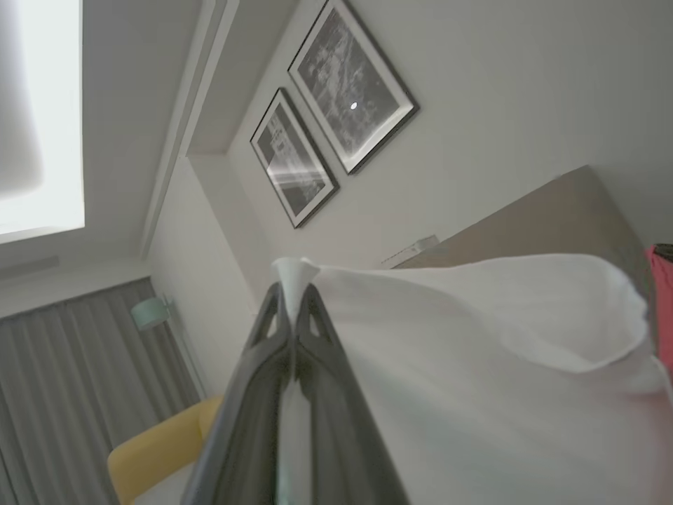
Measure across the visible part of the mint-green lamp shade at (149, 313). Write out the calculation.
True span ≈ 28.4 cm
Edge pixels: (134, 320), (165, 306)
Apparent span = √((165 − 134)² + (320 − 306)²) = 34 px
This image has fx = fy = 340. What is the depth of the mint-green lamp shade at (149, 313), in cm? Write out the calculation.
Distance from the camera = focal length × true span ÷ apparent span = 340 × 28.4 ÷ 34 = 284.0 cm
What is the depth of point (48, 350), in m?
2.964
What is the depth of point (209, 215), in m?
2.097
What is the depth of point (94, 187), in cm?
236.6
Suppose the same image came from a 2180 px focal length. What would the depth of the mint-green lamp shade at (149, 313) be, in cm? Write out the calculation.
Distance from the camera = focal length × true span ÷ apparent span = 2180 × 28.4 ÷ 34 = 1820.9 cm
